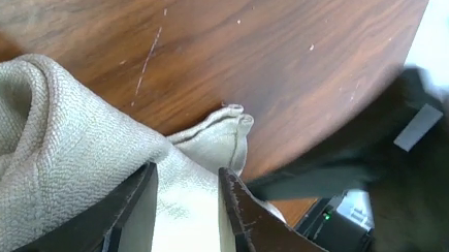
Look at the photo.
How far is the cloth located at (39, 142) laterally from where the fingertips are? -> Left 3.6 centimeters
